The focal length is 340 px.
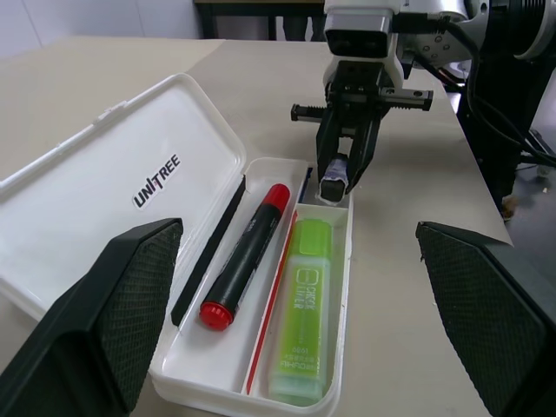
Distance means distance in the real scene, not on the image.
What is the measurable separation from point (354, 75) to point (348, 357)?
0.619 feet

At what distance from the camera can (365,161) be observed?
23.5 centimetres

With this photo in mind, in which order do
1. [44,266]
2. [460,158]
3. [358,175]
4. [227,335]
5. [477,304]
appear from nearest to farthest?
[477,304] < [44,266] < [227,335] < [358,175] < [460,158]

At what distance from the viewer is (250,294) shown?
0.200 m

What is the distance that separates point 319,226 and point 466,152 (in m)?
0.195

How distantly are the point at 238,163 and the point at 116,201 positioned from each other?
0.397 feet

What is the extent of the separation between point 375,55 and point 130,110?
0.165 metres

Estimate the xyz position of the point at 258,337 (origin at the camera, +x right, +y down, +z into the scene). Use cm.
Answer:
(-0.9, 6.4, 17.1)

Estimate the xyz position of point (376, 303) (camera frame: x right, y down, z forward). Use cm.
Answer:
(5.7, 5.4, 19.5)

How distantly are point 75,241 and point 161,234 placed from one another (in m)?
0.082

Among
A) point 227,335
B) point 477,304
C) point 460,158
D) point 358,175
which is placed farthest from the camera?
point 460,158

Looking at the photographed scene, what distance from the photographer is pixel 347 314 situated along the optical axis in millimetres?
190

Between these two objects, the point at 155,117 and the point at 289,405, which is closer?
the point at 289,405

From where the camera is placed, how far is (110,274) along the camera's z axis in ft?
0.217

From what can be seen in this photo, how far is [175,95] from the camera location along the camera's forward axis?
23.0 centimetres

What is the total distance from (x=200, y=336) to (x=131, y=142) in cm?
11.0

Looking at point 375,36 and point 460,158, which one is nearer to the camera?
point 375,36

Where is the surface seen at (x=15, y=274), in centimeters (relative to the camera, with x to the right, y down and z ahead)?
(-9.4, 2.3, 12.2)

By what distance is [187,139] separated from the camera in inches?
8.99

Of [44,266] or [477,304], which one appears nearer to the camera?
[477,304]

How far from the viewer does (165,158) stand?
20.5 centimetres

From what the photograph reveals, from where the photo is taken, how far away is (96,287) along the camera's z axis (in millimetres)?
63

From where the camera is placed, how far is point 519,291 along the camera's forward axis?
0.062 meters
